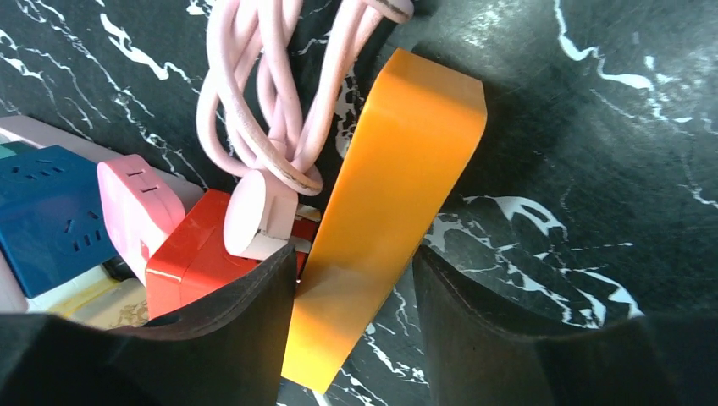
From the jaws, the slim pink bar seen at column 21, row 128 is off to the left as seen in the photo.
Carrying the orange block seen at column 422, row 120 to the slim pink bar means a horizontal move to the left in the frame.
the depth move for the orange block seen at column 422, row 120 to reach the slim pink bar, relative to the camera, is farther
